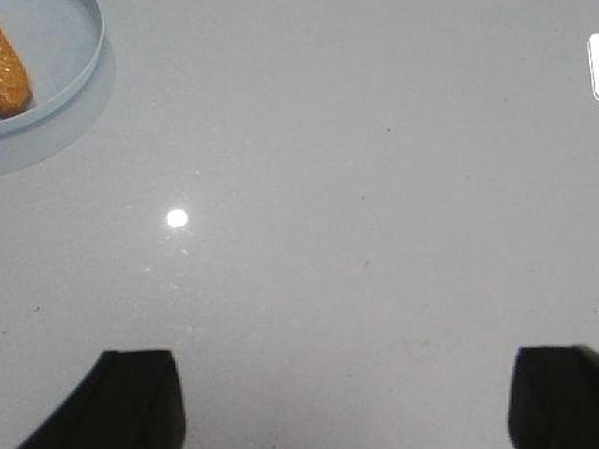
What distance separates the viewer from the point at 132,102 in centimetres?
47.0

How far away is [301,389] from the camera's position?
14.17 inches

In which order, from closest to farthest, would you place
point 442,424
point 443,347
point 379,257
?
point 442,424 → point 443,347 → point 379,257

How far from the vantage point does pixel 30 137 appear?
450 millimetres

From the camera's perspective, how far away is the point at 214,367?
366 mm

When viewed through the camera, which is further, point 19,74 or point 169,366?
point 19,74

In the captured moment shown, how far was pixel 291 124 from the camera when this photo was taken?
18.27 inches

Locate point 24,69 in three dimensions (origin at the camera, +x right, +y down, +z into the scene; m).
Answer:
(-0.194, -0.110, 0.462)

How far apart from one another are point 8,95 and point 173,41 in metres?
0.13

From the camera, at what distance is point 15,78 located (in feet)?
1.46

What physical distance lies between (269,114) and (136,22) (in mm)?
143

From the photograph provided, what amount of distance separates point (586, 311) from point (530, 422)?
1.079 feet

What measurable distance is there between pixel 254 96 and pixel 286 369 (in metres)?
0.21

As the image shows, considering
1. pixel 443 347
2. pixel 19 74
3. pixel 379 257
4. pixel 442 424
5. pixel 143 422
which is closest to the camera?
pixel 143 422

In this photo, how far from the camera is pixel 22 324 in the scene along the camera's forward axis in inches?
14.83

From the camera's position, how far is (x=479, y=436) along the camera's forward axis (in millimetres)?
349

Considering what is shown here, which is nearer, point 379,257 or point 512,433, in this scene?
point 512,433

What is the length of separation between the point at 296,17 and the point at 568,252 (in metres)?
0.29

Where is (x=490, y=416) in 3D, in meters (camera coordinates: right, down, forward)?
(0.109, 0.109, 0.355)

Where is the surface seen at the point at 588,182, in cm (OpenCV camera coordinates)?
(20.7, -3.0, 44.5)

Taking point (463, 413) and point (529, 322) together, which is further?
point (529, 322)

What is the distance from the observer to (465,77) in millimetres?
496

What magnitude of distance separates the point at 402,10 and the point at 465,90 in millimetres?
99
